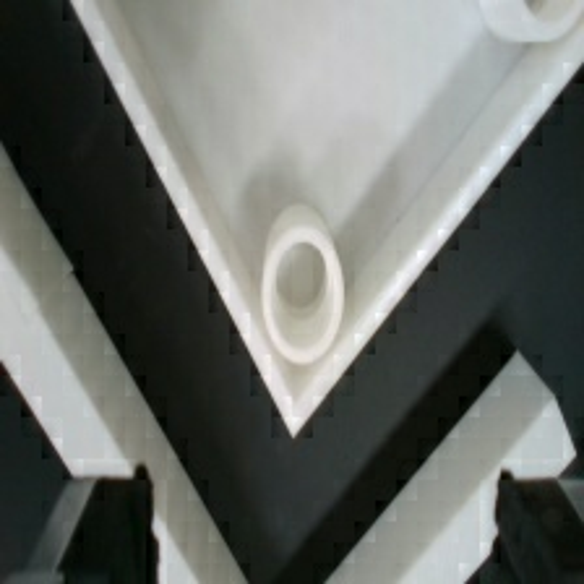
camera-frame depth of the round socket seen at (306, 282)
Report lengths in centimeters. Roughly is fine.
19
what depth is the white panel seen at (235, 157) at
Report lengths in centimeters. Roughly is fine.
18
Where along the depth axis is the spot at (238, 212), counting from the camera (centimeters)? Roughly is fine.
19
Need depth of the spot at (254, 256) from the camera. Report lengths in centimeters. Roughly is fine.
19
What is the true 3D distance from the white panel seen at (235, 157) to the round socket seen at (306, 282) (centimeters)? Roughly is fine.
5
